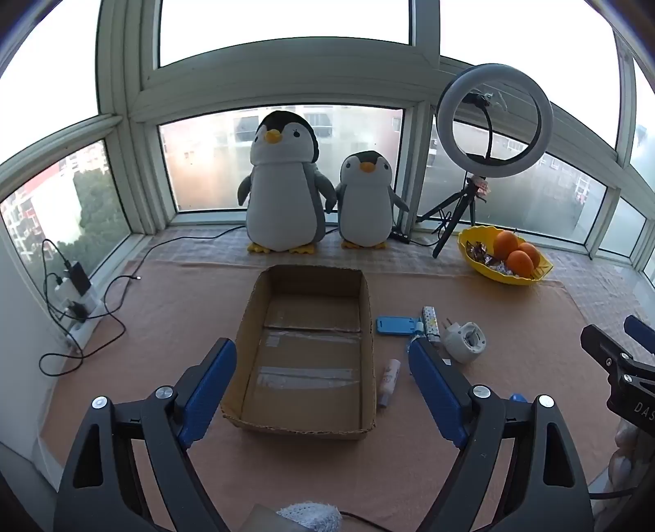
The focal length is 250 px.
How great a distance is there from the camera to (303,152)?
1.488 ft

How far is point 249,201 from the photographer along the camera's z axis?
0.518 metres

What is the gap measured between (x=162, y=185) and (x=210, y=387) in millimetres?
710

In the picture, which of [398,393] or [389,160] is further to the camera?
[389,160]

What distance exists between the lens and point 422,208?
62.2 cm

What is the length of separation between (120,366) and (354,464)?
39.8 cm

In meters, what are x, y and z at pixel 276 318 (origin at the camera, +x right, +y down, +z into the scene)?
(-0.076, 0.075, 0.404)

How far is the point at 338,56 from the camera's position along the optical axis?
13.68 inches

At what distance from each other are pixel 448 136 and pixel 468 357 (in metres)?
0.378

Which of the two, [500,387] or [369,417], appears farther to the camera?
[500,387]

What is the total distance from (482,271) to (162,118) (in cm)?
85.0

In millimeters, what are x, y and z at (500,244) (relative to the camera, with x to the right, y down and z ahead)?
(447, -70, 524)

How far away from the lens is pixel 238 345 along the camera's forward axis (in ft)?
0.991

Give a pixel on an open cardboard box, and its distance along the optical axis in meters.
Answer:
(245, 323), 0.330 meters

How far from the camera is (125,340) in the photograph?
34.9 cm

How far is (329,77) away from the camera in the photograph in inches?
15.18

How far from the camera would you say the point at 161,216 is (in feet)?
2.031
